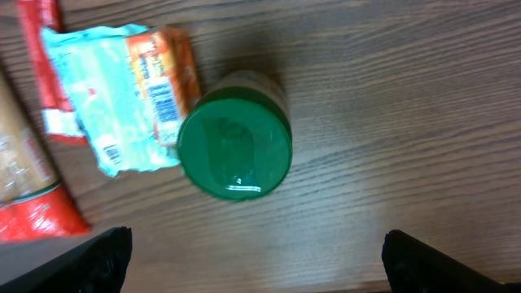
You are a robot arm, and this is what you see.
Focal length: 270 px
- To nudge the small orange packet at (161, 56) with the gripper, which way should the gripper head, right or left, from the camera's view?
- left
- In OpenGL-style texture coordinates with v = 0 at the bottom of the image, which has the greater v, the small orange packet at (161, 56) or the green-lidded jar?
- the small orange packet
